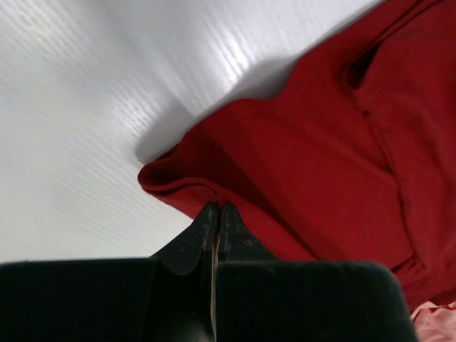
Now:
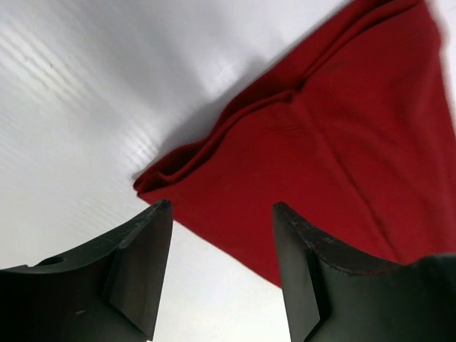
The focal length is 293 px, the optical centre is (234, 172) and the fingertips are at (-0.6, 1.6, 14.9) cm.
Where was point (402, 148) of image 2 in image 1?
[447, 129]
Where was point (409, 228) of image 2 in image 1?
[427, 210]
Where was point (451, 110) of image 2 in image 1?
out of view
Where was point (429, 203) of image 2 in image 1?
[454, 187]
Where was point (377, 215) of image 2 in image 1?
[403, 194]
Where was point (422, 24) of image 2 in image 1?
out of view
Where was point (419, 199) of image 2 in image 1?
[447, 182]
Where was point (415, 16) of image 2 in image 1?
out of view
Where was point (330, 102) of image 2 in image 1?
[396, 72]
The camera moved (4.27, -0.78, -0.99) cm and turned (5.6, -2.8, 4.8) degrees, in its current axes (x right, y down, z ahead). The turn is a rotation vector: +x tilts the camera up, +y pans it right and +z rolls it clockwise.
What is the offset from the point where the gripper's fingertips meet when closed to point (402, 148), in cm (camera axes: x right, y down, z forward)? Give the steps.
Same point in image 1: (447, 129)
Lens distortion: small
With the camera's turn undone = (447, 129) rotated by (-5.6, 2.8, -4.8) degrees = (463, 138)
Shift in x = 463 − 402 = 61 px
Pixels from centre = 463 − 234 = 229 px
Depth = (focal length × move right − pixels from centre × move ahead) ÷ shift = (293 × 4.27 − 229 × (-0.99)) ÷ 61 = (1251.11 − (-226.71)) ÷ 61 = 1477.82 ÷ 61 = 24.2 cm
Right of the camera ≈ 14.0 cm
Down from the camera ≈ -2.0 cm
From the fingertips = (right, down, depth) − fingertips = (14.0, -2.0, 24.2) − (-0.6, 1.6, 14.9) = (14.6, -3.6, 9.3) cm
Between the fingers? no
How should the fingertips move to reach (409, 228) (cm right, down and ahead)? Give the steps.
Same point in image 1: (427, 210)
Lens distortion: small
With the camera's turn undone = (427, 210) rotated by (-5.6, 2.8, -4.8) degrees = (455, 224)
Shift in x = 455 − 409 = 46 px
Pixels from centre = 455 − 234 = 221 px
Depth = (focal length × move right − pixels from centre × move ahead) ÷ shift = (293 × 4.27 − 221 × (-0.99)) ÷ 46 = (1251.11 − (-218.79)) ÷ 46 = 1469.9 ÷ 46 = 32.0 cm
Right of the camera ≈ 19.3 cm
Down from the camera ≈ 6.2 cm
From the fingertips = (right, down, depth) − fingertips = (19.3, 6.2, 32.0) − (-0.6, 1.6, 14.9) = (19.9, 4.6, 17.1) cm
Between the fingers? no
